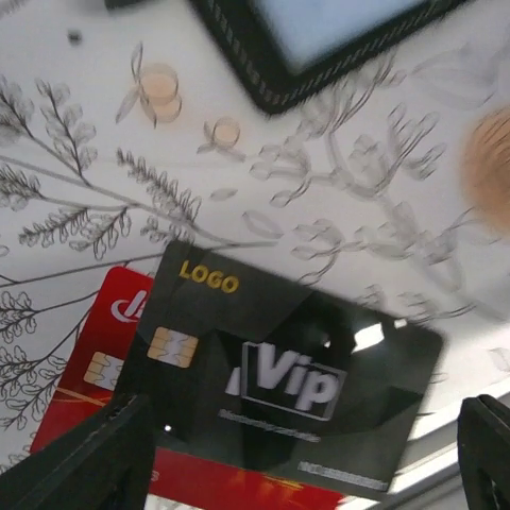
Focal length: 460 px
**which direction should the gripper slide sideways so it gets closer to the red VIP card located at (x=233, y=489)?**
left

**What 3D move in camera directions (left/right, up/down, forward/back) takes the red VIP card located at (x=233, y=489) to the position of the black VIP card located at (x=283, y=374)? [metres]**
0.014 to the right, then 0.032 up, then 0.001 forward

